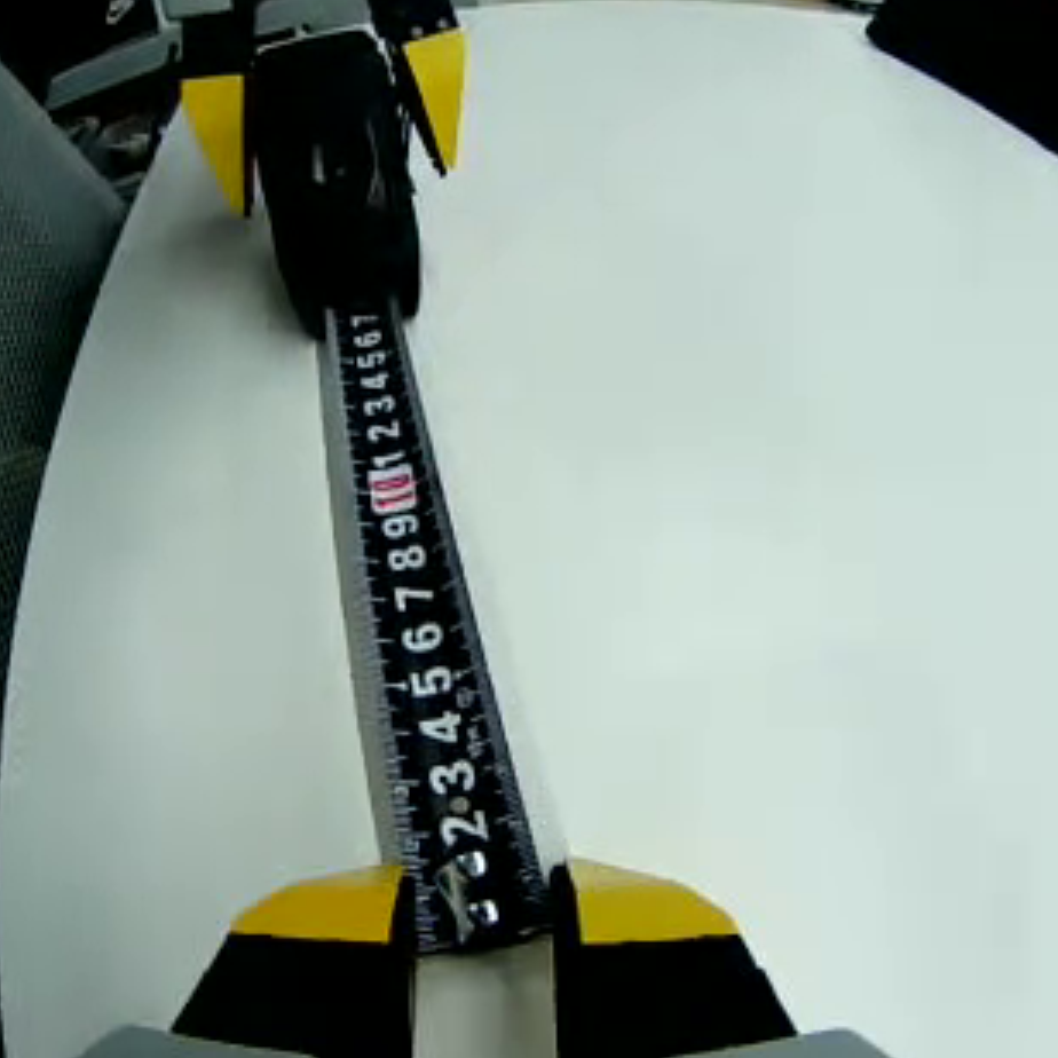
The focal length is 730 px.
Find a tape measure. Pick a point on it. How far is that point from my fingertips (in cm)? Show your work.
Where the fingertips would meet: at (487, 862), depth ≈ 12.5 cm
Tape measure: at (441, 764), depth ≈ 12.9 cm
Forward = object depth - fingertip depth = 12.9 - 12.5 = 0.4 cm
Right of the fingertips ≈ -0.8 cm
Down from the fingertips ≈ -1.9 cm
Distance = √(forward² + right² + down²) = √(0.4² + (-0.8)² + (-1.9)²) = 2.1 cm
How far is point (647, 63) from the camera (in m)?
0.39
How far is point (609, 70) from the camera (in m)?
0.37
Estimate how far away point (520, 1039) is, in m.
0.11
